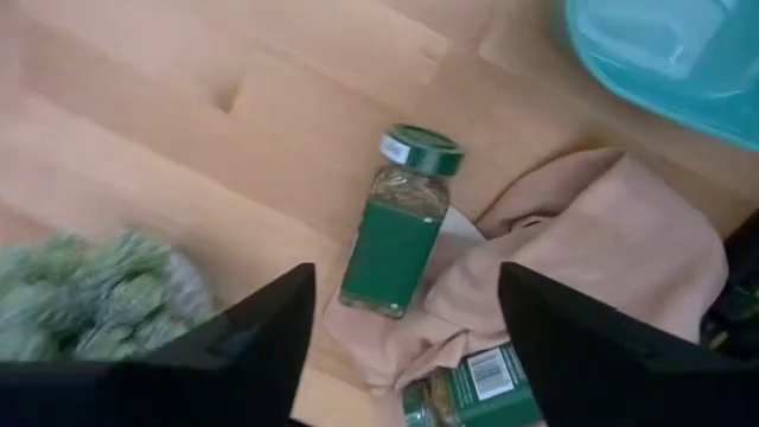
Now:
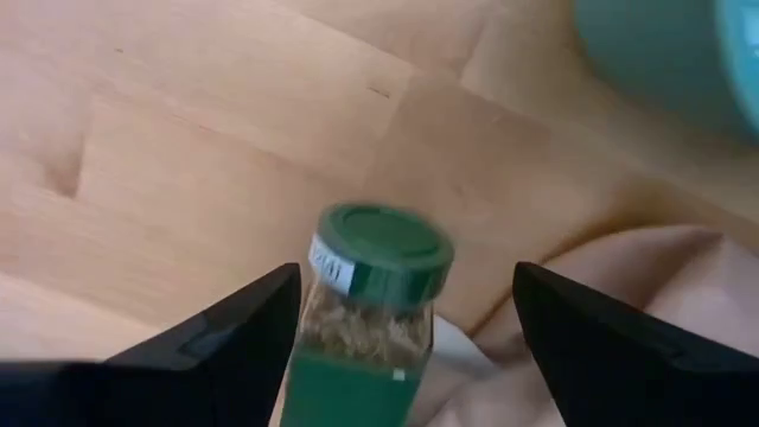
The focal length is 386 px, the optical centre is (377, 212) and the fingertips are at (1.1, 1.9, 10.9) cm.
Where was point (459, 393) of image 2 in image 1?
[462, 253]
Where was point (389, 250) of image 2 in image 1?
[429, 143]
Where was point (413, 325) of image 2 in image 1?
[439, 193]
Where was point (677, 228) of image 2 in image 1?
[606, 149]
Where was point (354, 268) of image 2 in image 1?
[409, 148]
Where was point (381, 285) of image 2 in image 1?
[424, 159]
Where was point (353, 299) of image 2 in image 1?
[407, 168]
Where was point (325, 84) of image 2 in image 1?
[395, 49]
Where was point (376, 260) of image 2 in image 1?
[422, 145]
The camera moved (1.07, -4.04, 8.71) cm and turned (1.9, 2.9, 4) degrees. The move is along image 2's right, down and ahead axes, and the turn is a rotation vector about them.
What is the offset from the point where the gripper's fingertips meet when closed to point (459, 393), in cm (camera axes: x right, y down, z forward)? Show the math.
In image 1: (462, 253)
Lens distortion: small
Without the rotation = (462, 253) rotated by (-1.9, -2.9, -4) degrees = (445, 260)
Disparity in y = 260 - 393 = -133 px
Pixels from centre = 260 - 212 = 48 px
Depth = (focal length × move down - pixels from centre × move ahead) / disparity = (386 × (-4.04) - 48 × 8.71) / (-133) = (-1559.44 - 418.08) / (-133) = -1977.52 / (-133) = 14.9 cm
Right of the camera = (x - centre x) × depth / focal length = (459 - 377) × 14.9 / 386 = 3.2 cm
Down from the camera = (y - centre y) × depth / focal length = (393 - 212) × 14.9 / 386 = 7.0 cm
Offset = (right, down, depth) - fingertips = (3.2, 7.0, 14.9) - (1.1, 1.9, 10.9) = (2.1, 5.1, 4.0) cm
Between the fingers? no
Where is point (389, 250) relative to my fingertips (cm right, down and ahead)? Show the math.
In image 1: (429, 143)
Lens distortion: small
Without the rotation = (429, 143) rotated by (-1.9, -2.9, -4) degrees = (405, 154)
Disparity in y = 154 - 250 = -96 px
Pixels from centre = 154 - 212 = -58 px
Depth = (focal length × move down - pixels from centre × move ahead) / disparity = (386 × (-4.04) - (-58) × 8.71) / (-96) = (-1559.44 - (-505.18)) / (-96) = -1054.26 / (-96) = 11.0 cm
Right of the camera = (x - centre x) × depth / focal length = (389 - 377) × 11.0 / 386 = 0.3 cm
Down from the camera = (y - centre y) × depth / focal length = (250 - 212) × 11.0 / 386 = 1.1 cm
Offset = (right, down, depth) - fingertips = (0.3, 1.1, 11.0) - (1.1, 1.9, 10.9) = (-0.8, -0.8, 0.1) cm
Between the fingers? yes
